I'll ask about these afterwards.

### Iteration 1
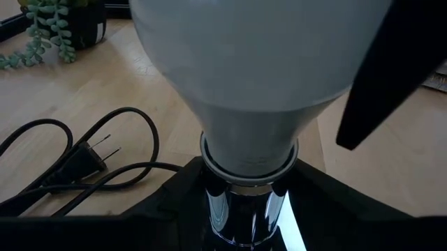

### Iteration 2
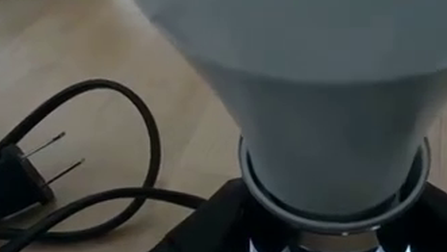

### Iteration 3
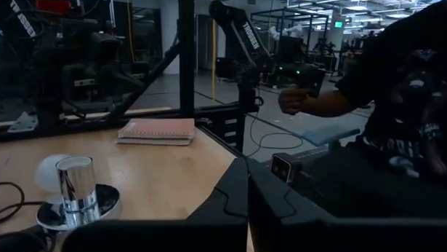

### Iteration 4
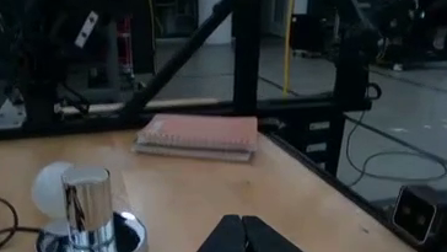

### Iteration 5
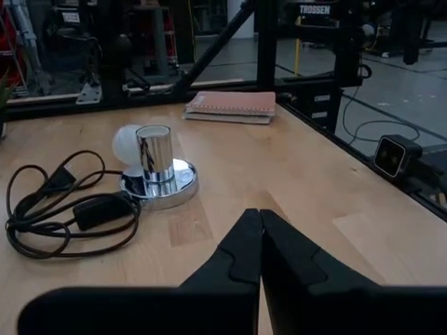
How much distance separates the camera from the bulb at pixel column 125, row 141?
42.0 centimeters

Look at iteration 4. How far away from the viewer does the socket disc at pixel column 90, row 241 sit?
32.7 centimeters

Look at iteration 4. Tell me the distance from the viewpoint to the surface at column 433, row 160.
261.3 centimeters

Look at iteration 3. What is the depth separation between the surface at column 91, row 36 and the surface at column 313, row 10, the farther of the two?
348.2 centimeters

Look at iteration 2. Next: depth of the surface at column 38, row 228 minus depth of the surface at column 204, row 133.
-4.1 centimeters

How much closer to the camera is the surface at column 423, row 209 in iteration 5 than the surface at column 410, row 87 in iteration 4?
418.0 centimeters

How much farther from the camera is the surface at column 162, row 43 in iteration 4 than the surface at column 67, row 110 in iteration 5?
400.5 centimeters

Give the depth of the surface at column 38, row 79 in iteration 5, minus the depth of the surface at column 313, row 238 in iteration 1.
290.6 centimeters

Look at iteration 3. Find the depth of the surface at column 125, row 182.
39.9 centimeters

